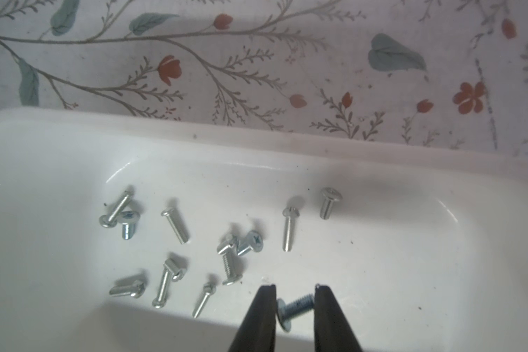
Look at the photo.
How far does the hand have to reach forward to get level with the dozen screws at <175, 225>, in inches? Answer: 2.0
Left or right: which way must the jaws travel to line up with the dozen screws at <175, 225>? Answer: left
